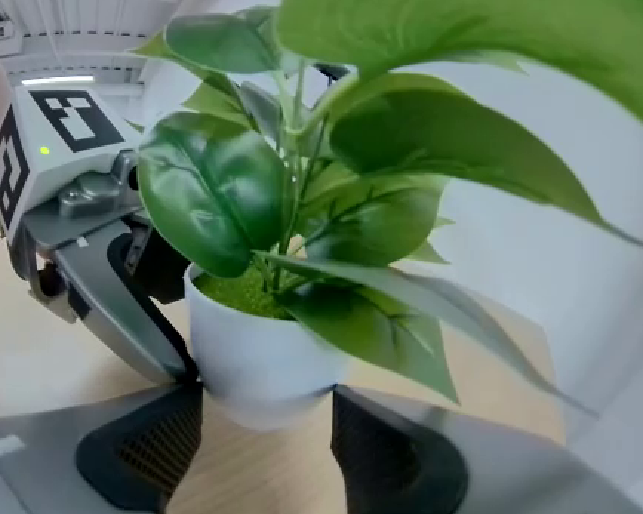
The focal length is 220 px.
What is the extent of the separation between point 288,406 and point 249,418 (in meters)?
0.02

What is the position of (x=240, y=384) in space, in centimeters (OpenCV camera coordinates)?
(-2.9, 4.9, 7.3)

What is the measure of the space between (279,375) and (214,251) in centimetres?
5.1

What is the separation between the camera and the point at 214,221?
0.222ft

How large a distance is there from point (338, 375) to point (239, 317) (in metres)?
0.05

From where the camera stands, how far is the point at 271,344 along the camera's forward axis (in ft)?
0.22

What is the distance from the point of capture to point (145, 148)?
55 mm

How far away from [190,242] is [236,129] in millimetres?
40

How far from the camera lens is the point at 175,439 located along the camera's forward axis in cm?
5.2

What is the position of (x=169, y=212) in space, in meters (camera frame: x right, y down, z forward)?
(-0.048, -0.016, 0.062)

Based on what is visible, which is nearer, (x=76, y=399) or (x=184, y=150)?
(x=184, y=150)

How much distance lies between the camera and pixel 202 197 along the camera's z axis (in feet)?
0.21

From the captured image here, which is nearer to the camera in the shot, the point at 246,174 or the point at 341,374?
the point at 246,174

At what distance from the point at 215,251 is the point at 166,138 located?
0.136 ft

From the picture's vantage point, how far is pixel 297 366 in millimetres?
74

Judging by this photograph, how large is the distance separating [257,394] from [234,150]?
9.0cm

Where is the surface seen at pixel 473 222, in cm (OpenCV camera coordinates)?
(38.7, -9.0, 54.4)

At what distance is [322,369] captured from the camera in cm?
8.0

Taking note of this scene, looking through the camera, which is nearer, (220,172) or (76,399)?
(220,172)

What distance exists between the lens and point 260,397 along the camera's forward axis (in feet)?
0.25

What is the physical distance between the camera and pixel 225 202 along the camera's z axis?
2.67 inches
